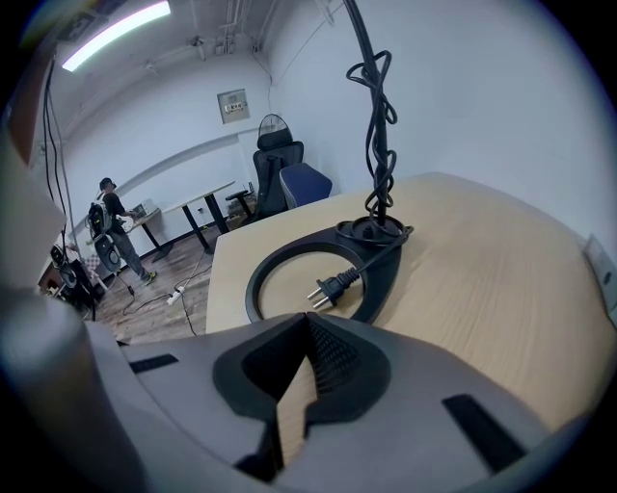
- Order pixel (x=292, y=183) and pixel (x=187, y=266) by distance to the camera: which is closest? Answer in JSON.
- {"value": "pixel (x=292, y=183)"}
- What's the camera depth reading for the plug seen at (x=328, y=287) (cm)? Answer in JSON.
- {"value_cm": 13.9}
